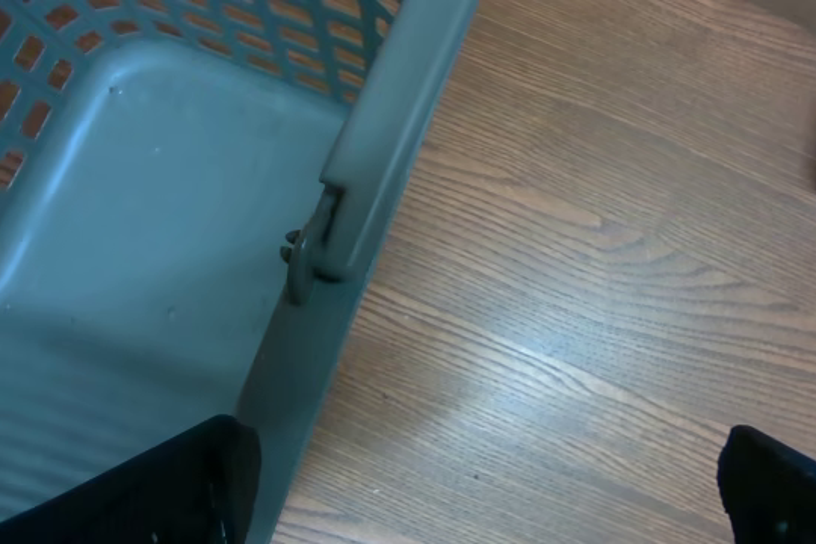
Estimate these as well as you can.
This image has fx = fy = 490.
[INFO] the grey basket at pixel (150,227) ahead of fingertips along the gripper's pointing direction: 265 millimeters.
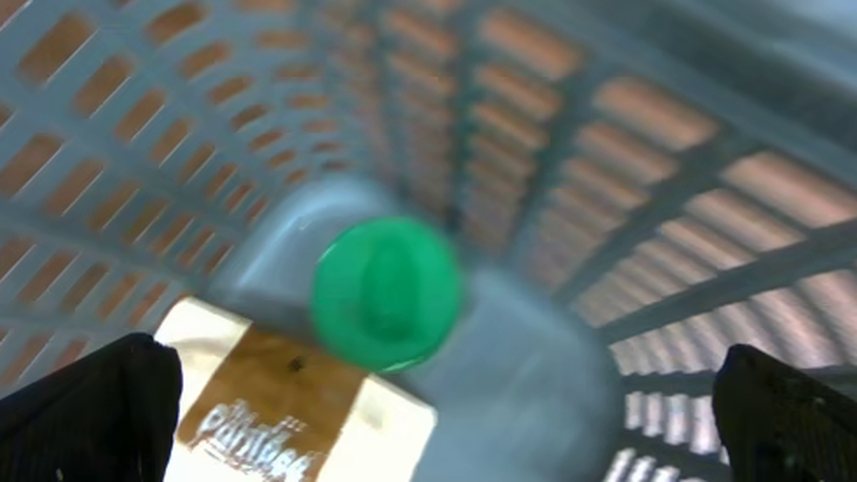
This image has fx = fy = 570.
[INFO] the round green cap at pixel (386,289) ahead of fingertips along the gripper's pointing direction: 132 millimeters.
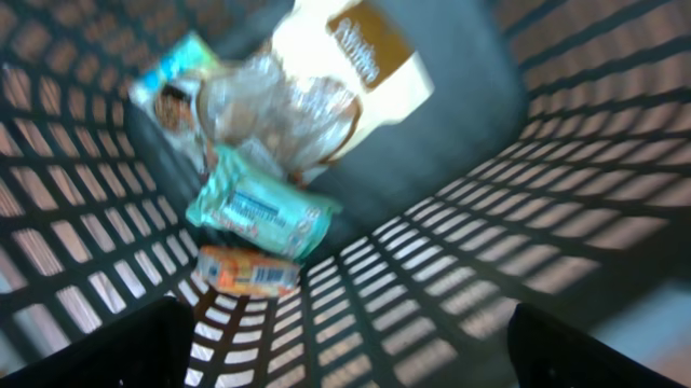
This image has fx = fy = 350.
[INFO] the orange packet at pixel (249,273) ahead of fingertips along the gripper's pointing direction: 167 millimeters.
